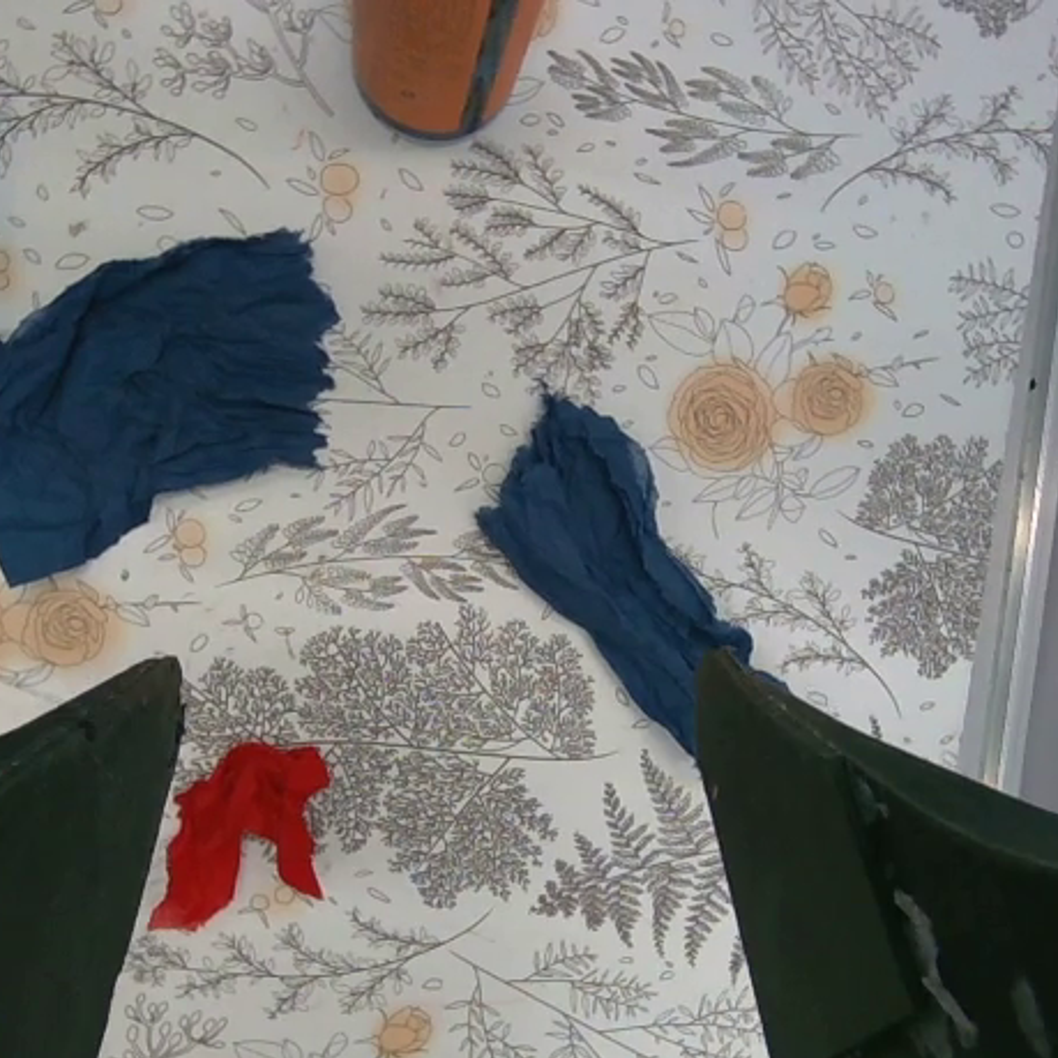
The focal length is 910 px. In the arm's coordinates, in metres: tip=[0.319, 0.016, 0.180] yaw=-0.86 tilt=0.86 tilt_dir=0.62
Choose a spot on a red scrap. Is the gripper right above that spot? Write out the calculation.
Red scrap: at (243, 819)
Going straight down, the gripper lands at: (396, 608)
Offset right in the image ≈ -0.051 m
Offset up in the image ≈ -0.070 m
Image right, in the arm's axes = (cos(yaw), sin(yaw)) = (cos(-0.86), sin(-0.86)) = (0.652, -0.758)
Image up, in the arm's axes = (-sin(yaw), cos(yaw)) = (0.758, 0.652)
Move = offset right × image right + offset up × image up = -0.051 × (0.652, -0.758) + (-0.070) × (0.758, 0.652) = (-0.086, -0.007) m
Target = tip + move = (0.319, 0.016) + (-0.086, -0.007) = (0.233, 0.009) m
Length of the move = √((-0.086)² + (-0.007)²) = 0.086 m
Lined up (within 0.02 m)? 0.086 ≥ 0.02, so no
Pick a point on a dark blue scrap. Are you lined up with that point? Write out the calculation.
Dark blue scrap: at (607, 554)
Going straight down, the gripper lands at: (396, 608)
Offset right in the image ≈ 0.071 m
Offset up in the image ≈ 0.019 m
Image right, in the arm's axes = (cos(yaw), sin(yaw)) = (cos(-0.86), sin(-0.86)) = (0.652, -0.758)
Image up, in the arm's axes = (-sin(yaw), cos(yaw)) = (0.758, 0.652)
Move = offset right × image right + offset up × image up = 0.071 × (0.652, -0.758) + 0.019 × (0.758, 0.652) = (0.061, -0.041) m
Target = tip + move = (0.319, 0.016) + (0.061, -0.041) = (0.380, -0.025) m
Length of the move = √(0.061² + (-0.041)²) = 0.073 m
Lined up (within 0.02 m)? 0.073 ≥ 0.02, so no
